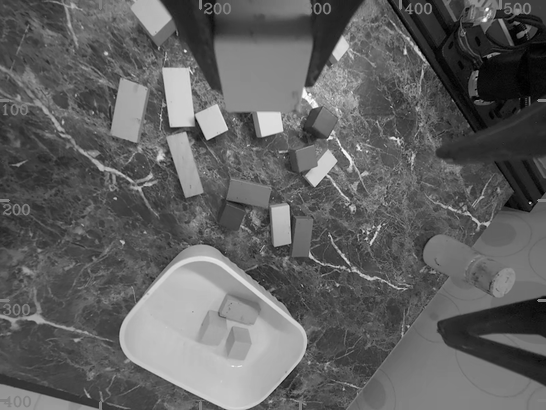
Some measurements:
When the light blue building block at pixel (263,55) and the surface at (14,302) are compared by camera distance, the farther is the surface at (14,302).
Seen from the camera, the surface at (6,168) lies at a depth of 24.9 centimetres.
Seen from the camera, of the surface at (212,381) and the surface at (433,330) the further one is the surface at (433,330).
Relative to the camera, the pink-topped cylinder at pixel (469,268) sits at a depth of 38.6 centimetres.
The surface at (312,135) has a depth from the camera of 34.1 centimetres.
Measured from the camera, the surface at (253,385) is 37.0 centimetres away.
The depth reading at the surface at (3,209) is 25.7 centimetres.
